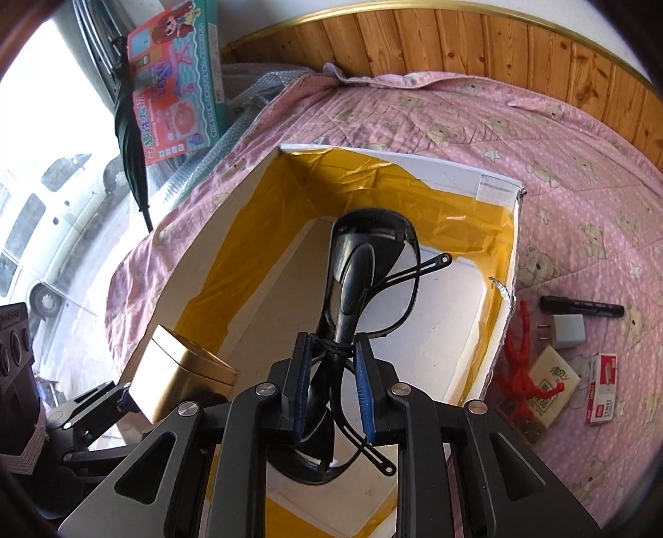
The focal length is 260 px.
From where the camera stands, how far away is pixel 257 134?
1.626 ft

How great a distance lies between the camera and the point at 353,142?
1.215ft

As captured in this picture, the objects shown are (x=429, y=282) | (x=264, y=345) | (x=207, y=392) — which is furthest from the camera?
(x=264, y=345)

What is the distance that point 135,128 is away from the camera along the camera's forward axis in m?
0.416

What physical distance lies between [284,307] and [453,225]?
0.192 metres

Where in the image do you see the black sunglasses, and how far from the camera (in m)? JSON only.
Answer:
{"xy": [365, 286], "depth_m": 0.116}

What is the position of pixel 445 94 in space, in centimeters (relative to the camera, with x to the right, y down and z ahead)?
(23.8, -36.7, 38.4)

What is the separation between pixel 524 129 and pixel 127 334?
2.587 feet

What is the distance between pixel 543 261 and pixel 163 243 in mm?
565

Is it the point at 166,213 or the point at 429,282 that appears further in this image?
the point at 166,213

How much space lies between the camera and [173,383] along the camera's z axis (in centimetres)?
10.3

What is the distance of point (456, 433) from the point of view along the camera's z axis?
6.1 cm

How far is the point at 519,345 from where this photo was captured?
0.172m

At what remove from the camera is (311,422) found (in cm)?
10.0

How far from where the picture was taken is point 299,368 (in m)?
0.089

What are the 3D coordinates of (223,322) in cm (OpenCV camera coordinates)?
(-11.0, 5.1, 24.8)

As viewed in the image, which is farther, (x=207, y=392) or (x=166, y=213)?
(x=166, y=213)

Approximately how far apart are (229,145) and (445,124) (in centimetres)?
45.7
